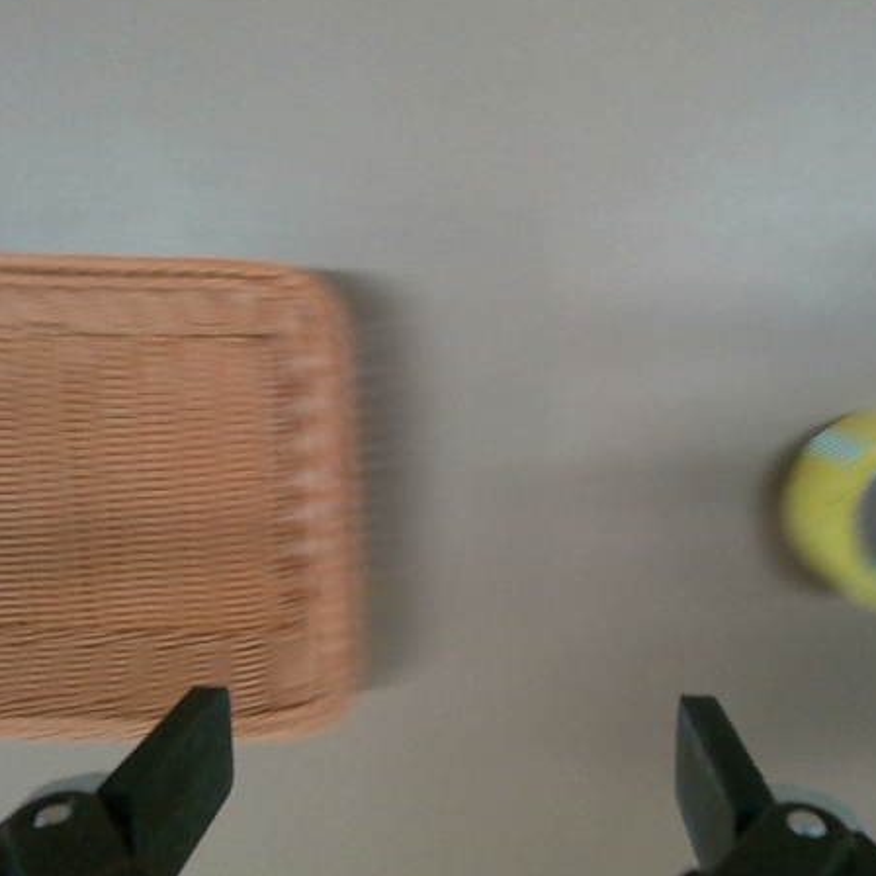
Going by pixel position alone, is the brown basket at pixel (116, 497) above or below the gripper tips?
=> Above.
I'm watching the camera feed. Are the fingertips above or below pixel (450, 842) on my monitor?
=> Above.
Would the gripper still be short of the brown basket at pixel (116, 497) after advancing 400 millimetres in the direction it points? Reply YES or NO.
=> NO.
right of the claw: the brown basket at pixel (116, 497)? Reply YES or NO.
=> NO.
